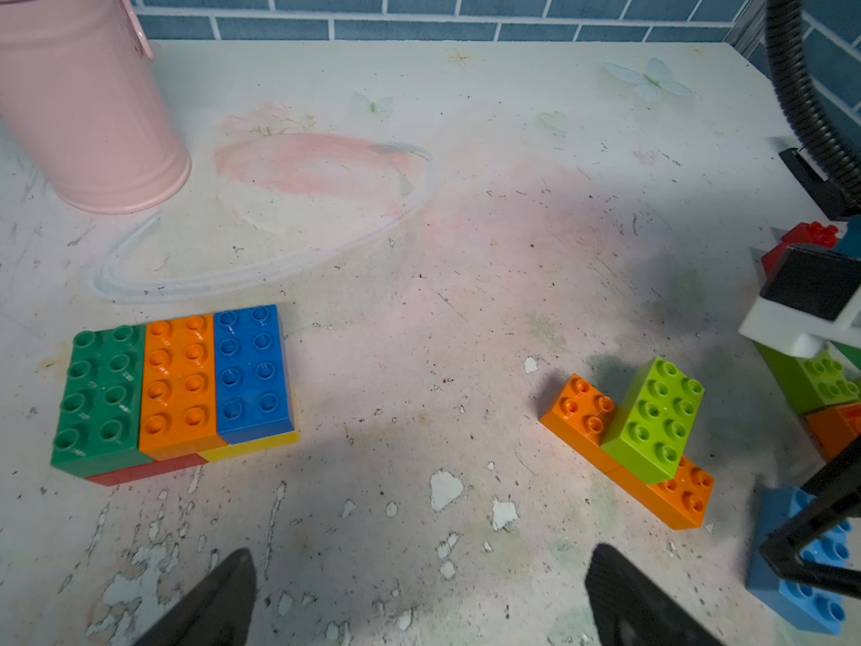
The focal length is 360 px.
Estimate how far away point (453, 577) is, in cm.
18.7
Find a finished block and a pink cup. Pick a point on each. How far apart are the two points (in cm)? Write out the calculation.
Finished block: pixel (647, 436), depth ≈ 19.2 cm
Pink cup: pixel (44, 59), depth ≈ 18.8 cm
Difference across the image ≈ 36.4 cm
Depth difference = 19.2 − 18.8 = 0.4 cm
Total distance = √(difference across the image² + depth difference²) = √(36.4² + 0.4²) = 36.4 cm
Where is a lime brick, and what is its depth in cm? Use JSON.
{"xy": [816, 384], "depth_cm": 25.0}
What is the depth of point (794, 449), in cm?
24.9
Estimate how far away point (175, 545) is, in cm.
17.7
